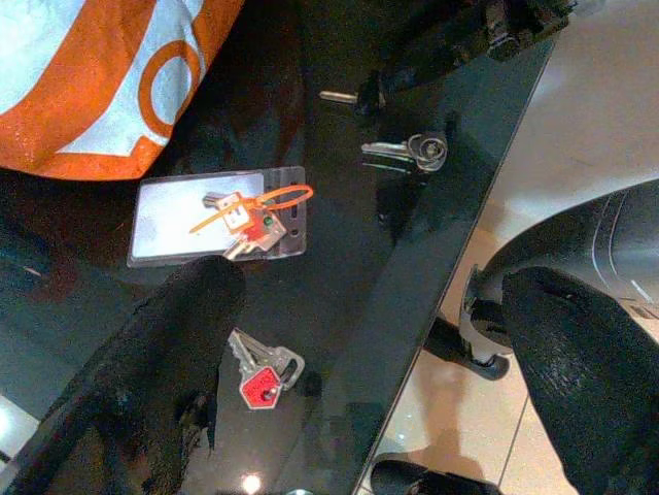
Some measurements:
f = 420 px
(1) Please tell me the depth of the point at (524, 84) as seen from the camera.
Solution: Roughly 0.292 meters from the viewpoint.
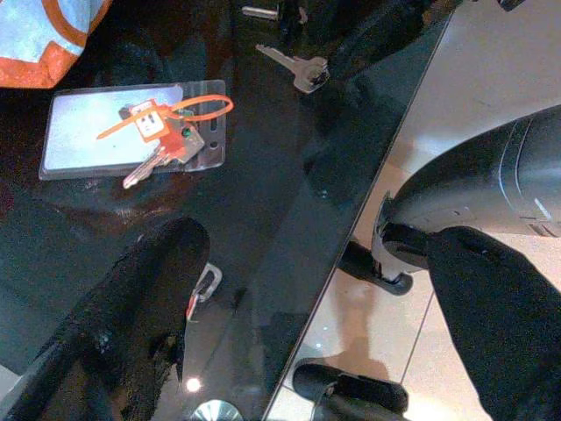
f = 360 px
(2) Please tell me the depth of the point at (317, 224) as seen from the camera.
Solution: Roughly 0.209 meters from the viewpoint.
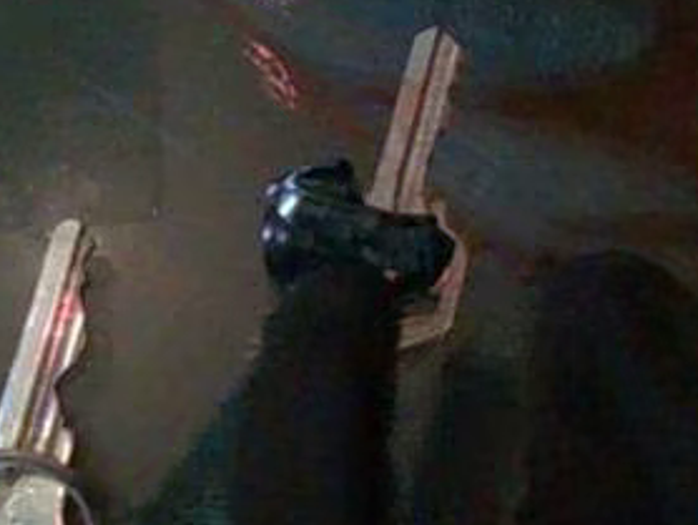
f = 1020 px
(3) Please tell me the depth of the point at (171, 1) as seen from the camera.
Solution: Roughly 0.134 meters from the viewpoint.
